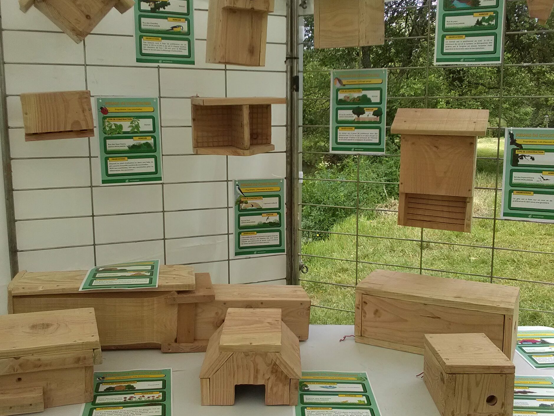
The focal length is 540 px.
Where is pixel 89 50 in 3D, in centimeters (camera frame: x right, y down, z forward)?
(-68, -57, 198)

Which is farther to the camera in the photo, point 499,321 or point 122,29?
point 122,29

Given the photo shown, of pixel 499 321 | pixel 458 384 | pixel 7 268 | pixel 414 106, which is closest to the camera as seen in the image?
pixel 458 384

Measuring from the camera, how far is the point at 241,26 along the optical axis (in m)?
1.89

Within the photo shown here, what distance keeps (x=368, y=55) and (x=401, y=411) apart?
59.2 inches

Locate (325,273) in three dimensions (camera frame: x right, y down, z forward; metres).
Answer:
(0.41, 0.55, 4.61)

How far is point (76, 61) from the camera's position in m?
1.96

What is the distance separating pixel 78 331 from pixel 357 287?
2.77 ft

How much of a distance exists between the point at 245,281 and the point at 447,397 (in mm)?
1246

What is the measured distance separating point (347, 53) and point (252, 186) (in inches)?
125

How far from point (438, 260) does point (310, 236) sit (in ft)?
4.10

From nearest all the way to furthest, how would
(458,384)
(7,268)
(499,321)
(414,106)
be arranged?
(458,384) → (499,321) → (7,268) → (414,106)

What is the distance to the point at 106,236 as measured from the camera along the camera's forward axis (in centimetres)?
215

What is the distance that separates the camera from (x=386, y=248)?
15.5ft

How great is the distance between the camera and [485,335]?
61.7 inches

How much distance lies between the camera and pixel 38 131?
174 cm

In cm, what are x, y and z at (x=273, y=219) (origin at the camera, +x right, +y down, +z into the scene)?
(-2, 4, 218)

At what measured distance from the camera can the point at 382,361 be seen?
1666 mm

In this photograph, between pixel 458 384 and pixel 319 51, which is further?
pixel 319 51

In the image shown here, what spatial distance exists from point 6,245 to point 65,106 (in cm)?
56

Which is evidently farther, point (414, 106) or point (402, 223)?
point (414, 106)

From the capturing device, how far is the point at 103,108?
6.34ft

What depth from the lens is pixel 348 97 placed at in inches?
81.5
